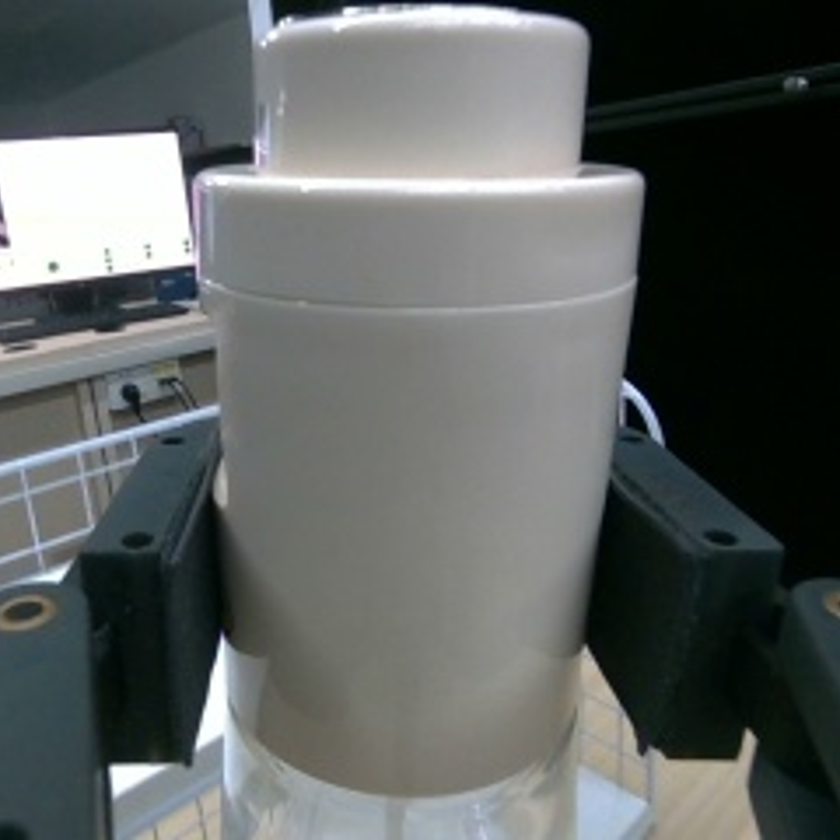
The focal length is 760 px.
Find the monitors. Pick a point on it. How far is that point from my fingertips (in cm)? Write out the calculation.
Where the fingertips would meet: at (400, 470), depth ≈ 11.4 cm
Monitors: at (61, 211), depth ≈ 182.9 cm
Forward = object depth - fingertip depth = 182.9 - 11.4 = 171.5 cm
Right of the fingertips ≈ -67.3 cm
Down from the fingertips ≈ -51.2 cm
Straight-line distance = sqrt(forward^2 + right^2 + down^2) = sqrt(171.5^2 + (-67.3)^2 + (-51.2)^2) = 191.2 cm
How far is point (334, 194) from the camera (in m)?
0.063
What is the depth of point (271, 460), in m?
0.074
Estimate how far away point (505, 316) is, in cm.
6.5
